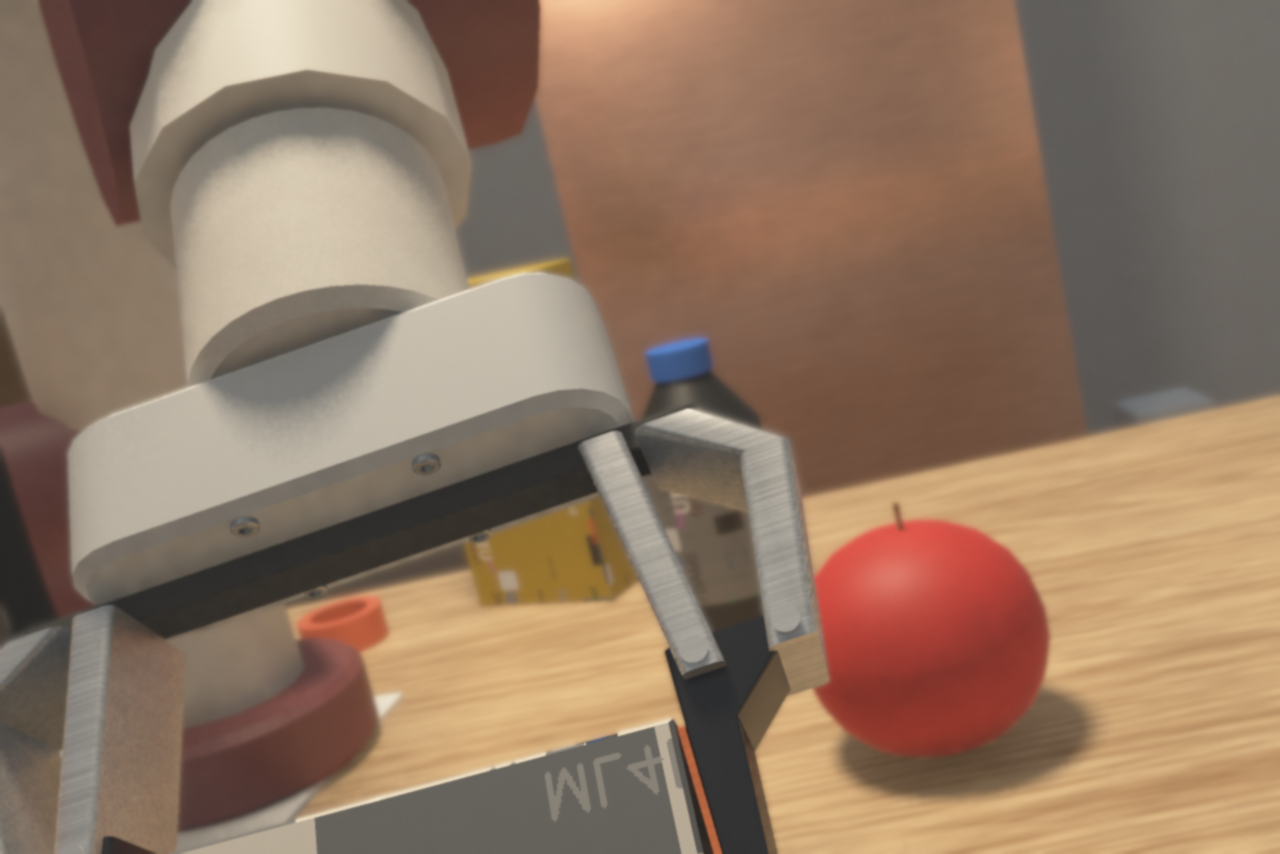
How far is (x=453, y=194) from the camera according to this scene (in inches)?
11.66

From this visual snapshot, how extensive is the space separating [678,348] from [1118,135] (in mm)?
2962

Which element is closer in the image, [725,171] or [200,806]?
[200,806]

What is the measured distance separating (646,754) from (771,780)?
27.4 cm

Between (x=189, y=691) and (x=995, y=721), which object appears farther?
(x=189, y=691)

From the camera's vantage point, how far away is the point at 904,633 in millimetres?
411

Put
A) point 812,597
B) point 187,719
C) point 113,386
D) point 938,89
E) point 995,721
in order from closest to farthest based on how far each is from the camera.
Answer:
point 812,597 → point 995,721 → point 113,386 → point 187,719 → point 938,89

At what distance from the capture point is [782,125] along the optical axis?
1.659 metres

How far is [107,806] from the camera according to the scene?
214 mm

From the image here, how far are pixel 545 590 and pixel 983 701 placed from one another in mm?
335

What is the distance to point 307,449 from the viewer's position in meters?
0.229

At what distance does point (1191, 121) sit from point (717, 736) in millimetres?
3342

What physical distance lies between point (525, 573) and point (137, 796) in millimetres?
488

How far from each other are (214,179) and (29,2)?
262 mm

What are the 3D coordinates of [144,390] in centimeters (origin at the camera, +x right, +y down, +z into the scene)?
(-19.2, -1.4, 50.7)

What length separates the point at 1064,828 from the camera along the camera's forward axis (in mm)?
386

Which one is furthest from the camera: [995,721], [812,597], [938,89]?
[938,89]

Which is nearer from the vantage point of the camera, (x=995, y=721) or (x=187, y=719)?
(x=995, y=721)

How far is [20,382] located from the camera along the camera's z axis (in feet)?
13.456

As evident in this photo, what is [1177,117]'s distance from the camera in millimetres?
3175

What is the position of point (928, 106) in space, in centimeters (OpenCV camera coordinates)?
(36.3, -40.4, 164.9)

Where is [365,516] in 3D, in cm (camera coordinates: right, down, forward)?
(-5.0, 1.6, 23.7)

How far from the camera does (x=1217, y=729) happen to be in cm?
42.1
